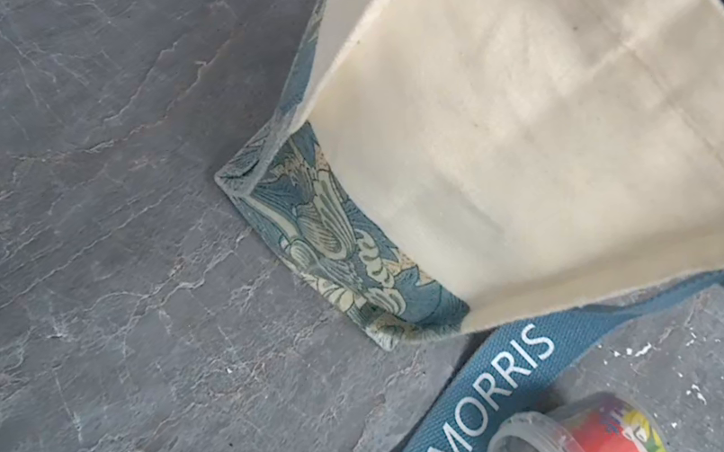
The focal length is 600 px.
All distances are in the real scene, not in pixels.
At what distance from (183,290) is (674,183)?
0.769ft

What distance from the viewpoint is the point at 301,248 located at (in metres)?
0.304

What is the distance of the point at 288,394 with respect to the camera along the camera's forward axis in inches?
12.26

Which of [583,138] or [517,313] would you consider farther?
[517,313]

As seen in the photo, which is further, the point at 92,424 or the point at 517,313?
the point at 92,424

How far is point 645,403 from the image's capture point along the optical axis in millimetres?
360

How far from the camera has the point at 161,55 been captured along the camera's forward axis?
337 millimetres

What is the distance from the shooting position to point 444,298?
260mm

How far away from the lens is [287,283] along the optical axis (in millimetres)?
324

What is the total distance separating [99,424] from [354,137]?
0.175 meters

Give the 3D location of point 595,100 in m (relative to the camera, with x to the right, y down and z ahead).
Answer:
(0.060, -0.031, 0.152)

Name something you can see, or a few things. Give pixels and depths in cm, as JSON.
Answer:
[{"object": "strap", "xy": [496, 403], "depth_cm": 33.4}, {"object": "open bag", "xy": [551, 105], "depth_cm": 16.0}]

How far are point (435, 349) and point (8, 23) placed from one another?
0.282 m

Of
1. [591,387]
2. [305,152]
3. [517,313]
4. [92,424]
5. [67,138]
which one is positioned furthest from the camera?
[591,387]

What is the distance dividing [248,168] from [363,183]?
0.105 meters

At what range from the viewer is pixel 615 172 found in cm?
16.1

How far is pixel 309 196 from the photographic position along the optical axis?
27.0cm

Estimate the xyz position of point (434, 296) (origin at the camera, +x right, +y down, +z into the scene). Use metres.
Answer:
(0.032, 0.027, 0.263)
